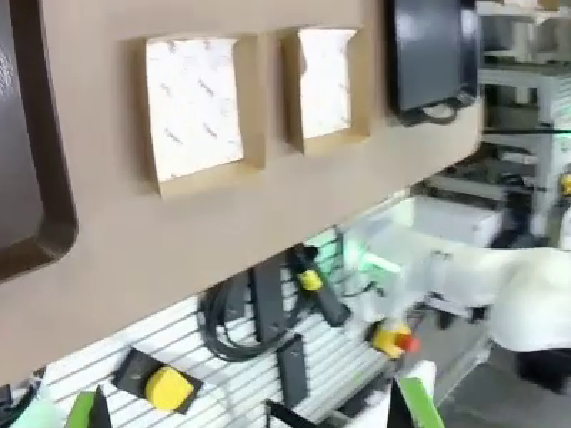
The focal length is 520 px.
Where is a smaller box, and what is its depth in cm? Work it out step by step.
Pixel: (327, 63)
Endpoints: (325, 26), (333, 149)
Apparent size = √((333 − 325)² + (149 − 26)²) = 123 px
Actual size ≈ 14.8 cm
Depth = focal length × actual size / apparent size = 520 × 14.8 / 123 = 62.6 cm
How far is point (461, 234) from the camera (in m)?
2.179
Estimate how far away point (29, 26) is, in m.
0.343
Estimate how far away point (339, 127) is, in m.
0.649
